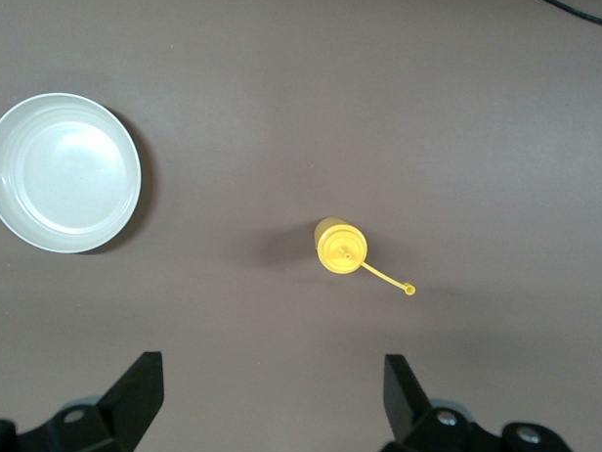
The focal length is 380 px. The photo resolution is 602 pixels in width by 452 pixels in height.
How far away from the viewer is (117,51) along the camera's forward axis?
0.479 metres

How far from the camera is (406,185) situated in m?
0.492

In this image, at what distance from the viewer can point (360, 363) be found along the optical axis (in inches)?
20.29

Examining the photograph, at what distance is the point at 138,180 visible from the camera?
470mm

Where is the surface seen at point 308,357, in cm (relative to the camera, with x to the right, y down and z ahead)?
(1.0, 17.9, 51.5)

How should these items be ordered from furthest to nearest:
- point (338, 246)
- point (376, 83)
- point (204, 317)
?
point (204, 317) → point (376, 83) → point (338, 246)

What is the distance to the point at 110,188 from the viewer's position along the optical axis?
48.9 centimetres

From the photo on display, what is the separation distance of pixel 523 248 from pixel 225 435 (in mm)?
482

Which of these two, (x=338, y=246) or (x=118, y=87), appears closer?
(x=338, y=246)

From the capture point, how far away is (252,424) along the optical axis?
0.526m

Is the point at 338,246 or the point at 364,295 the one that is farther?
the point at 364,295

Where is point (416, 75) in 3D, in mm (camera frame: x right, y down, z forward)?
(148, -191, 479)

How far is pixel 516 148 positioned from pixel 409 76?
0.167 meters

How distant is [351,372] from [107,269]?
14.14 inches

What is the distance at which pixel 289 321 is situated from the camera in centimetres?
51.1

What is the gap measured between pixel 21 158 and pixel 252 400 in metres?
0.442

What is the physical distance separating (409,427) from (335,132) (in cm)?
41.5

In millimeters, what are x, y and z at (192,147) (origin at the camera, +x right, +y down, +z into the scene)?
(-141, -102, 490)

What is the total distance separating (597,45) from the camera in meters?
0.474

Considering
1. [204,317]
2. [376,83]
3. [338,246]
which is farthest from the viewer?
[204,317]

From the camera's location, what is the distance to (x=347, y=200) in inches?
19.45

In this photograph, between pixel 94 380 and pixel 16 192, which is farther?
pixel 94 380

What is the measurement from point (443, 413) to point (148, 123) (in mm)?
487
